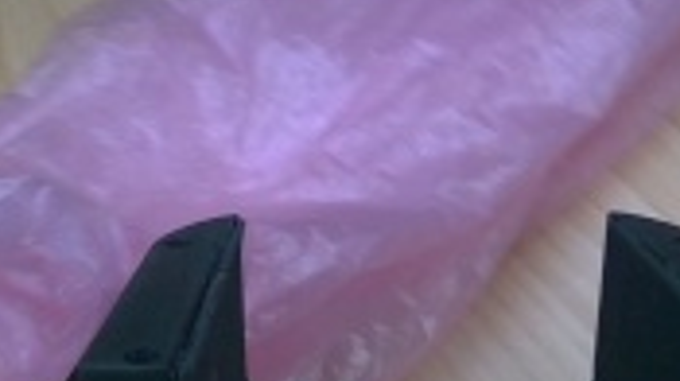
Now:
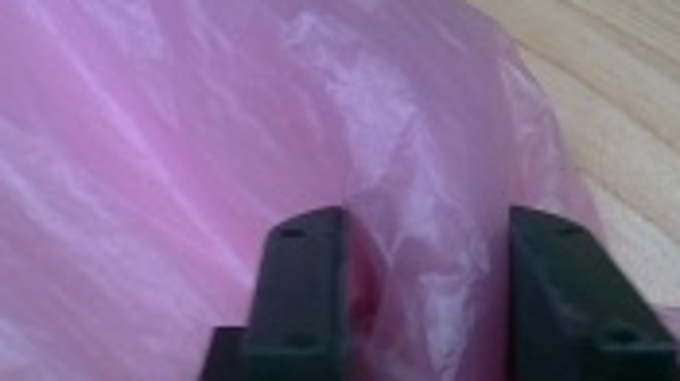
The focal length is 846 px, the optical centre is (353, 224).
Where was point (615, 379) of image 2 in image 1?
on the gripper
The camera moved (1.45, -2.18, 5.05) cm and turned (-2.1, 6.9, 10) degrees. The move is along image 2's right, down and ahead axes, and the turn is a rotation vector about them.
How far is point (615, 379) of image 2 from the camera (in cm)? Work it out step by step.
In image 1: it moves with the camera, so can't triangulate
Depth by eye ~ 7.1 cm
